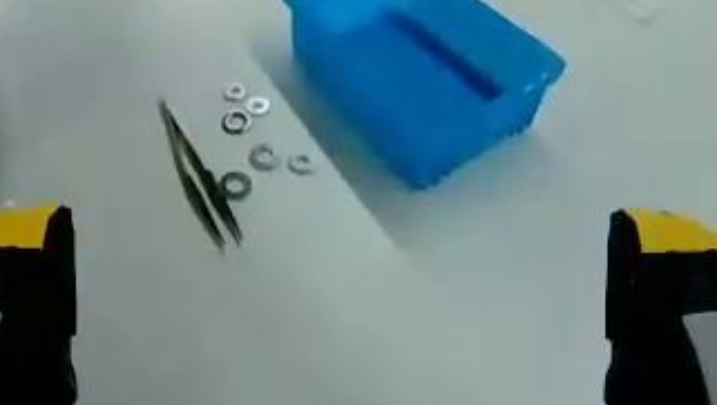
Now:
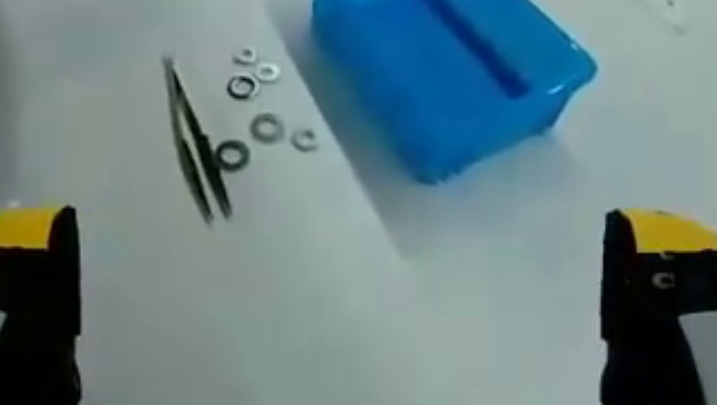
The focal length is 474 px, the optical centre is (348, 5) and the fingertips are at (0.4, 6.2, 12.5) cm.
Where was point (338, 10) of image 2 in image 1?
[317, 41]
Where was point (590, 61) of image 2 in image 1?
[559, 59]
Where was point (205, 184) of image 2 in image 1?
[213, 213]
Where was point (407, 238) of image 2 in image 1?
[402, 244]
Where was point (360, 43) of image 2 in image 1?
[342, 70]
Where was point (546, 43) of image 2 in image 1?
[516, 49]
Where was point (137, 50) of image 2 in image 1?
[128, 95]
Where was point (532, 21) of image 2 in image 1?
[501, 30]
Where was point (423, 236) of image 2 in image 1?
[417, 240]
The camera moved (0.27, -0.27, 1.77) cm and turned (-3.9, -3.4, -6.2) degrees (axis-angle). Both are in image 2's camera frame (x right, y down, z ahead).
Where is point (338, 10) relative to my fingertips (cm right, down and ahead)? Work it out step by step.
In image 1: (317, 41)
Lens distortion: small
With the camera's turn undone = (317, 41) rotated by (3.9, 3.4, 6.2) degrees = (343, 7)
Parallax in x = 343 - 338 = 5 px, too small to triangulate
Estimated depth ≈ 28.9 cm
Right of the camera = (x - centre x) × depth / focal length = (338 - 348) × 28.9 / 474 = -0.6 cm
Down from the camera = (y - centre y) × depth / focal length = (10 - 5) × 28.9 / 474 = 0.3 cm
From the fingertips = (right, down, depth) - fingertips = (-0.6, 0.3, 28.9) - (0.4, 6.2, 12.5) = (-1.0, -5.9, 16.4) cm
Between the fingers? no
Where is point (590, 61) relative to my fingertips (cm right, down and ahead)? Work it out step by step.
In image 1: (559, 59)
Lens distortion: too large to triangulate
Estimated depth ≈ 25.5 cm
Right of the camera ≈ 14.5 cm
Down from the camera ≈ 3.4 cm
From the fingertips = (right, down, depth) - fingertips = (14.5, 3.4, 25.5) - (0.4, 6.2, 12.5) = (14.1, -2.8, 13.0) cm
Between the fingers? no
